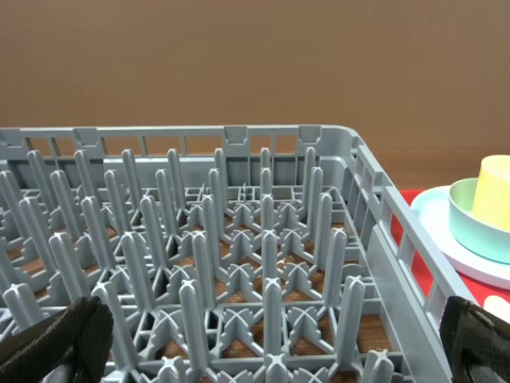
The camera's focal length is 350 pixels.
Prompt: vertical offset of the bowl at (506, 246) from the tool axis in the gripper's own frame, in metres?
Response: down 0.123 m

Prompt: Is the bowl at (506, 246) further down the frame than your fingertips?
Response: no

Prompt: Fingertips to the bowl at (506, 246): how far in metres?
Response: 0.331 m

